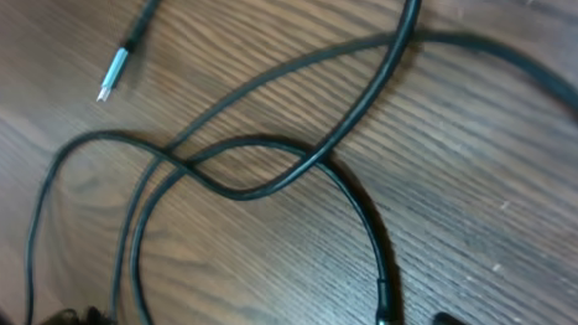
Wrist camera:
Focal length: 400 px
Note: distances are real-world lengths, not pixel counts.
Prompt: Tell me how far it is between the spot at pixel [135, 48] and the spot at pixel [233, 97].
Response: Roughly 2.7 in in a straight line.

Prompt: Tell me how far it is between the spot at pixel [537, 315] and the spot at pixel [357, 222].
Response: Roughly 2.7 in in a straight line.

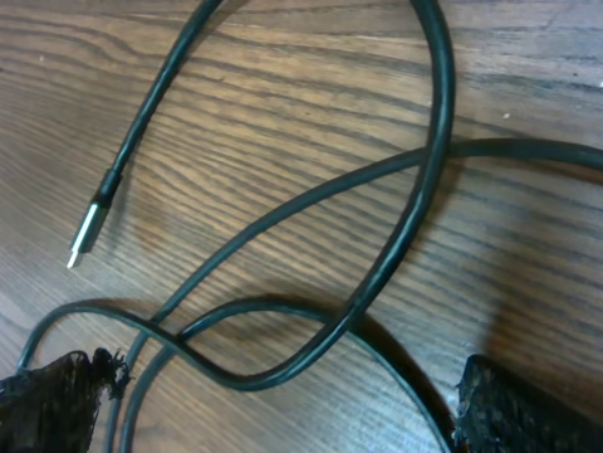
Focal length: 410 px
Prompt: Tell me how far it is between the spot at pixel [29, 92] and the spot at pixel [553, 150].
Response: Roughly 9.4 in in a straight line.

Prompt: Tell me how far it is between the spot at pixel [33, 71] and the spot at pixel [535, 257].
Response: Roughly 9.5 in in a straight line.

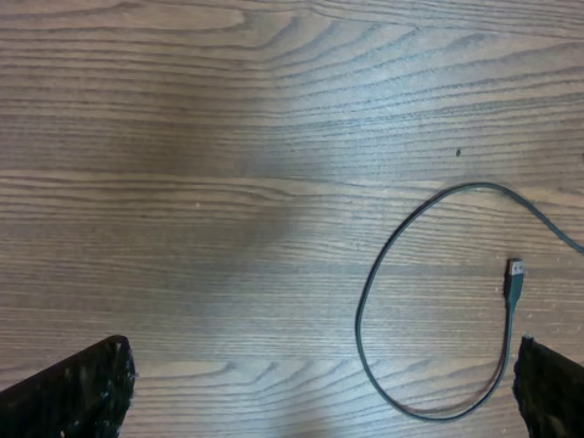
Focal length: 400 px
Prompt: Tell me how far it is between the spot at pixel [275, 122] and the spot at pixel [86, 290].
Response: Roughly 8.1 in in a straight line.

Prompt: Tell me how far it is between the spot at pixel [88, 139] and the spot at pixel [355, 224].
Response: Roughly 8.6 in in a straight line.

